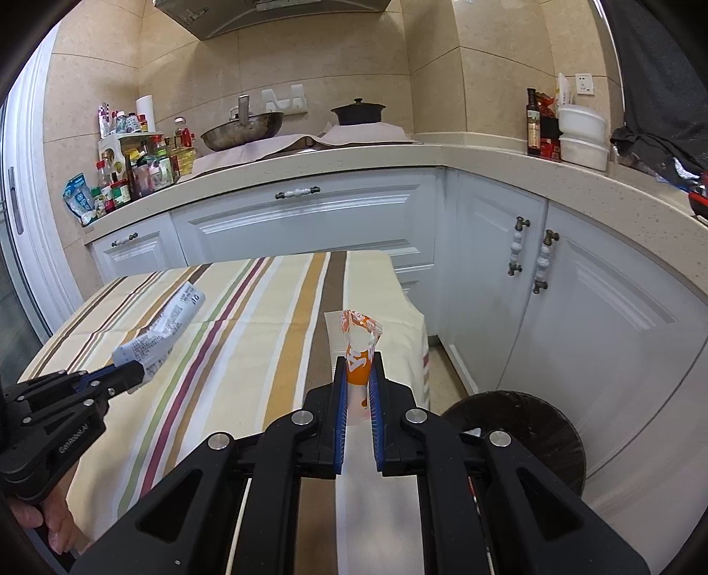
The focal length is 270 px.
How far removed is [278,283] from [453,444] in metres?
0.372

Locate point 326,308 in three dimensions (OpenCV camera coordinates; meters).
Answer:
(-0.039, 0.013, 0.332)

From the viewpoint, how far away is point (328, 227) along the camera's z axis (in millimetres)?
723

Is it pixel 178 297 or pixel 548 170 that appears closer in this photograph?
pixel 178 297

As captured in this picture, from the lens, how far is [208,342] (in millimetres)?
290

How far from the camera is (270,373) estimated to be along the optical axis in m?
0.246

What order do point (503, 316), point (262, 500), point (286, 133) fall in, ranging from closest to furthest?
point (262, 500) → point (503, 316) → point (286, 133)

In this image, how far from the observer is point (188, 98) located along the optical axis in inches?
31.82

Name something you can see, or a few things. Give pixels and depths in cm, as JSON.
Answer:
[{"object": "dark round trash bin", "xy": [527, 434], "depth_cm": 36.7}, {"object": "L-shaped counter", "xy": [487, 155], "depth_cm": 44.5}]

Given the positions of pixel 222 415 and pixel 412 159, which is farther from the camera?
pixel 412 159

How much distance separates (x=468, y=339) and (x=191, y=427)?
0.732m

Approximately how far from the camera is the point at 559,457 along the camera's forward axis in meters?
0.280

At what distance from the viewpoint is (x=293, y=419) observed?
0.076 meters

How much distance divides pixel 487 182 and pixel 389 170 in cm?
26.8

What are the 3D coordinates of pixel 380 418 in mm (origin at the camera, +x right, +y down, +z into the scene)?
(7, 38, 79)

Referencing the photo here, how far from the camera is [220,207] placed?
0.639 meters

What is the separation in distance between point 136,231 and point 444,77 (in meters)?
1.128

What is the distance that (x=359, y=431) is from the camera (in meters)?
0.188
